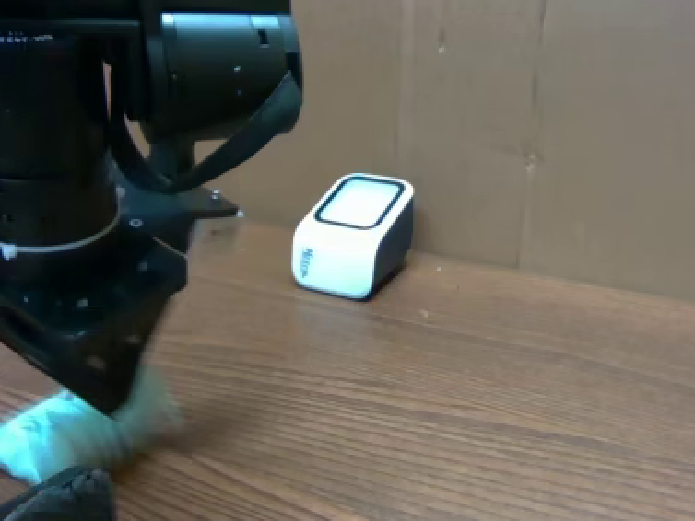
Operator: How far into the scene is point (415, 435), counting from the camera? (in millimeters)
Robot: 387 millimeters or so.
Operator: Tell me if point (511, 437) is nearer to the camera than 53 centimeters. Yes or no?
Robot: Yes.
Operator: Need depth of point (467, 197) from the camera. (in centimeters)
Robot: Roughly 63.8 centimeters from the viewpoint.
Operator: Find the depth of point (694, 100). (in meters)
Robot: It's about 0.493 meters away.
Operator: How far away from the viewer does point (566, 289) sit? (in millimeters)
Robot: It's roughly 578 millimeters from the lens.
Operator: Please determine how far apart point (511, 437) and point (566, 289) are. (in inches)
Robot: It comes to 9.6 inches.
